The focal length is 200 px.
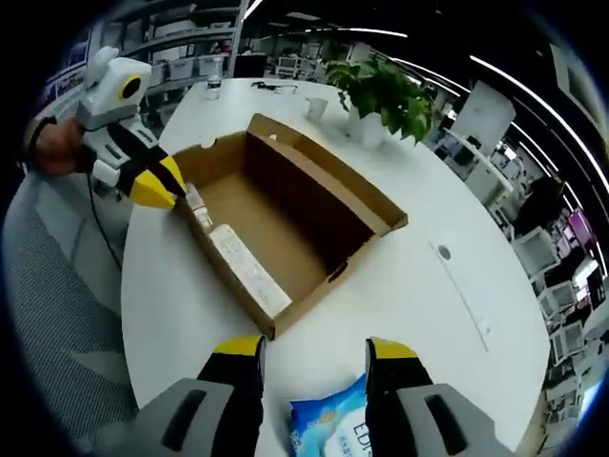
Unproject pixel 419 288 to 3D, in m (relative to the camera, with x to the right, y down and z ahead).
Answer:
(0.181, 0.074, 0.308)

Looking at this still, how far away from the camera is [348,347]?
227mm

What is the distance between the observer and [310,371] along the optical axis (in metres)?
0.199

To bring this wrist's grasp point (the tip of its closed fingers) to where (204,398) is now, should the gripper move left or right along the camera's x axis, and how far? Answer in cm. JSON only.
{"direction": "left", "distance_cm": 4.8}

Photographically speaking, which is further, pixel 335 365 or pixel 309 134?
pixel 309 134

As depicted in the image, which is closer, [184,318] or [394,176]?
[184,318]

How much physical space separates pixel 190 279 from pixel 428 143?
4.635 meters

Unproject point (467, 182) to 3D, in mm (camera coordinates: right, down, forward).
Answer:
(2237, -914, 2205)

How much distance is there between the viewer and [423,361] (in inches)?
9.10

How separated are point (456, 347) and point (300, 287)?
0.961 feet

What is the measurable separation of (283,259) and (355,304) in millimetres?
117

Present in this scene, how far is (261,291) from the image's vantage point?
179mm

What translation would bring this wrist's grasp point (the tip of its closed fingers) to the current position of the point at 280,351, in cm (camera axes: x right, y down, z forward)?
(-5.0, 6.7, 7.8)

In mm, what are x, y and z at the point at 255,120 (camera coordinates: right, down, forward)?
(-107, -228, 306)

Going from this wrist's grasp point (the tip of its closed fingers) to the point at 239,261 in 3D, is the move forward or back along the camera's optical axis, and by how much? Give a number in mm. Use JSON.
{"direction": "forward", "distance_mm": 64}

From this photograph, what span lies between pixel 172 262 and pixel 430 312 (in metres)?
0.405

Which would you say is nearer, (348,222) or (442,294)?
(348,222)

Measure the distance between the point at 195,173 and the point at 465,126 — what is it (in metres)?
5.672

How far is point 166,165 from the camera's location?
152mm

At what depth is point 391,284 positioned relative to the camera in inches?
11.79

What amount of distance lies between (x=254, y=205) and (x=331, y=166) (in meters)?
0.189

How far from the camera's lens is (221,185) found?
33.2cm

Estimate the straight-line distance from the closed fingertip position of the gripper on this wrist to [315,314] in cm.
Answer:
12.1

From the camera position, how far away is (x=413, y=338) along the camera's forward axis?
0.822ft

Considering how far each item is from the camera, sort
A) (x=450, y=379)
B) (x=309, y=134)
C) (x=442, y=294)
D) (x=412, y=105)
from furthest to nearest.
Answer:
(x=309, y=134) → (x=412, y=105) → (x=442, y=294) → (x=450, y=379)

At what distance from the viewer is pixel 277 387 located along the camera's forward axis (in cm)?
18.0

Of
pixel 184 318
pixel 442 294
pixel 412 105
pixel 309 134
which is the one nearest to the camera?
pixel 184 318
